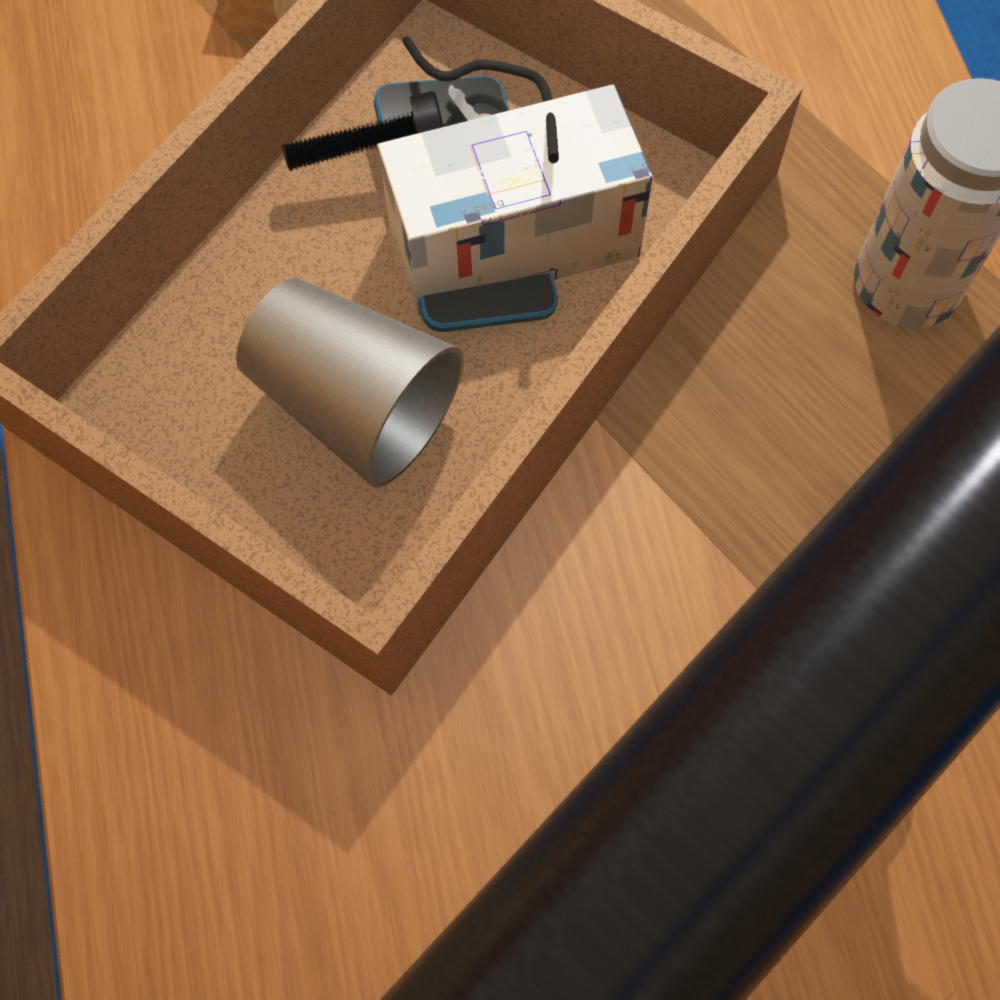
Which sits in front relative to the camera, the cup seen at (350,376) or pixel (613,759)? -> Pixel (613,759)
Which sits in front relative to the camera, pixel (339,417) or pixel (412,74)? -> Pixel (339,417)
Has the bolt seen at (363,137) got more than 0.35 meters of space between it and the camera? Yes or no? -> Yes
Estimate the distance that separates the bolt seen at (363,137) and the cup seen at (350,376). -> 0.171 meters
